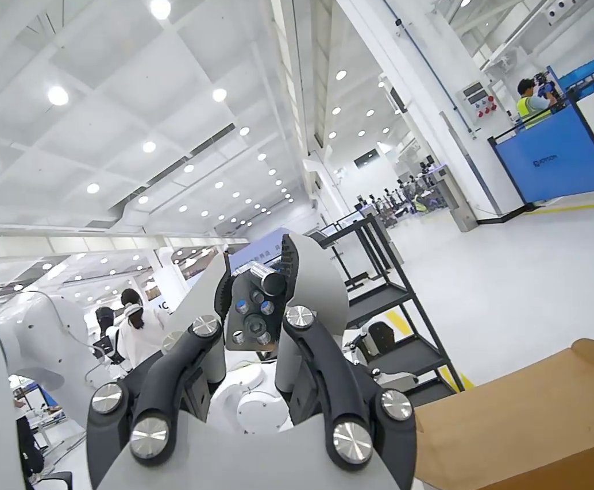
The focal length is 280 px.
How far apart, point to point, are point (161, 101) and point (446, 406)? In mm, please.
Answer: 3898 mm.
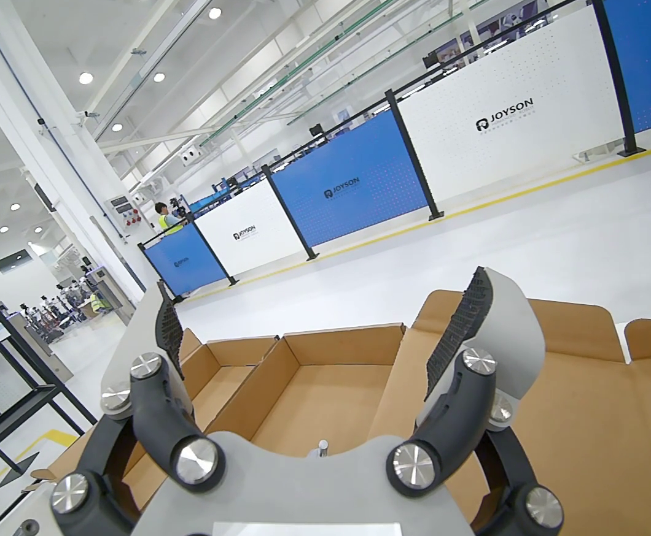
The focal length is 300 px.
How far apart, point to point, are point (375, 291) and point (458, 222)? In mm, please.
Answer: 924 mm.
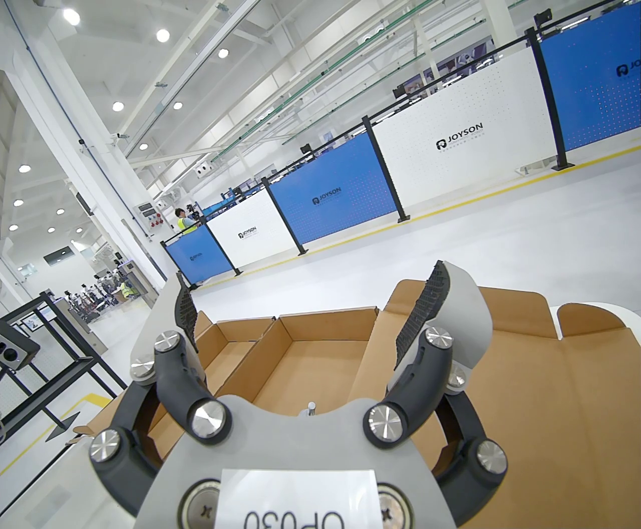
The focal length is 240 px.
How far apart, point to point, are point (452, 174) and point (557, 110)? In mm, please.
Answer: 948 mm.
